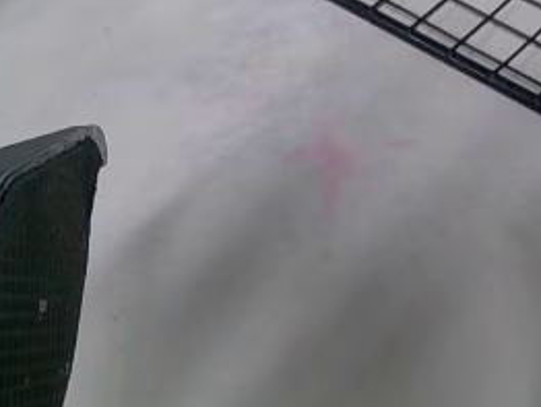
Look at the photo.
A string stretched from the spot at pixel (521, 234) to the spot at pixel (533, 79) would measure 5 cm.
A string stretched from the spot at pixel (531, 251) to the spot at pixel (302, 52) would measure 8 cm.
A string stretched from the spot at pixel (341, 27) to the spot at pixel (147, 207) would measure 7 cm.
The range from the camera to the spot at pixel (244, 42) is 21 cm.
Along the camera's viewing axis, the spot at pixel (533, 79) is 19 cm out.
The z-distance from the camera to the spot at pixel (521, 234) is 17 cm.
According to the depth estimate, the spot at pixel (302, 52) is 21 cm from the camera.
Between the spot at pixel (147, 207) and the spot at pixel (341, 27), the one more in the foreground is the spot at pixel (147, 207).
